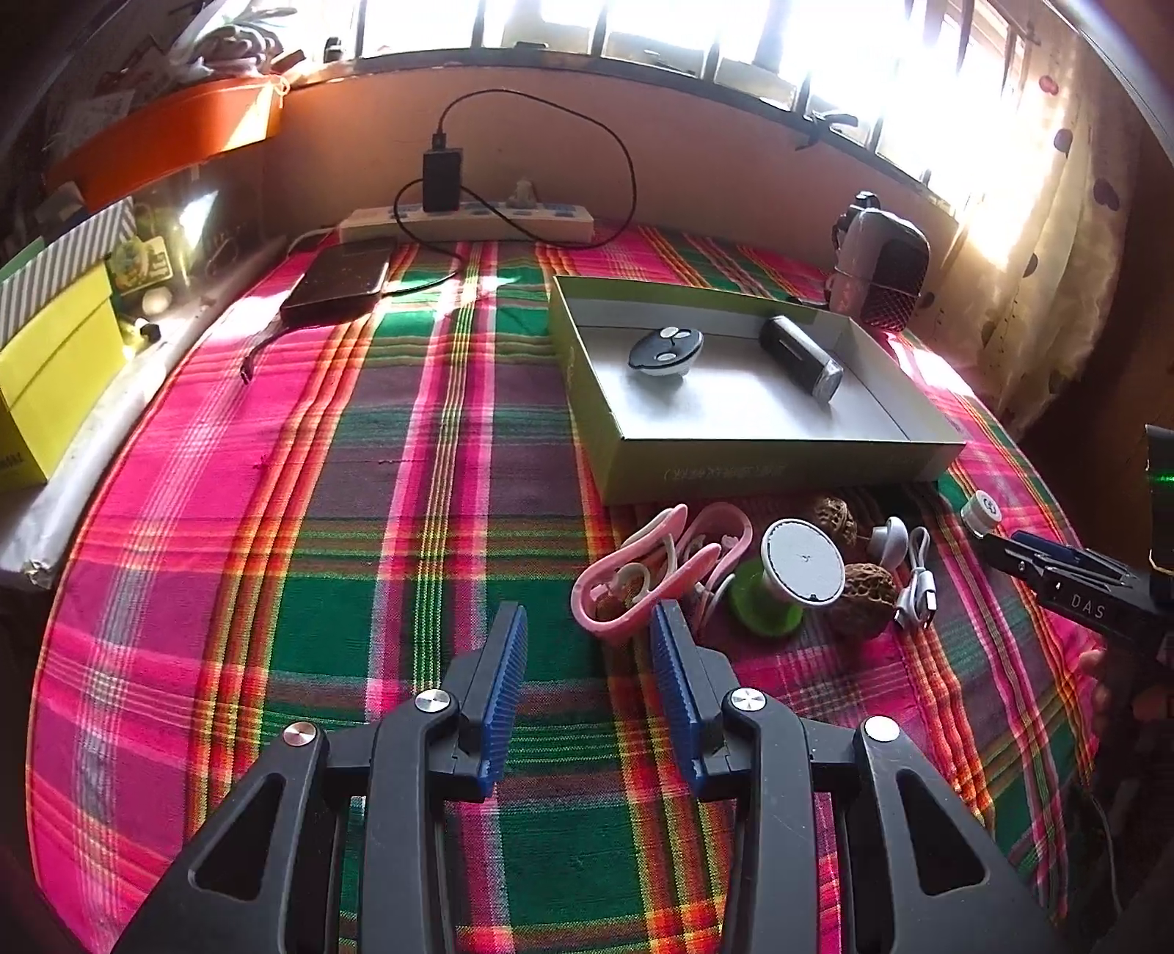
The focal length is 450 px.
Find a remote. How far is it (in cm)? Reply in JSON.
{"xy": [665, 351], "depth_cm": 23.5}
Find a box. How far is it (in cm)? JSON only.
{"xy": [778, 470], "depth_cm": 18.4}
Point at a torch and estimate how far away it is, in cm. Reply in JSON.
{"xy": [800, 357], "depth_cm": 25.7}
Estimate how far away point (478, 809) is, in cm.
10.1
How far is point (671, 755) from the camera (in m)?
0.12
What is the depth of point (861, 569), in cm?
14.4
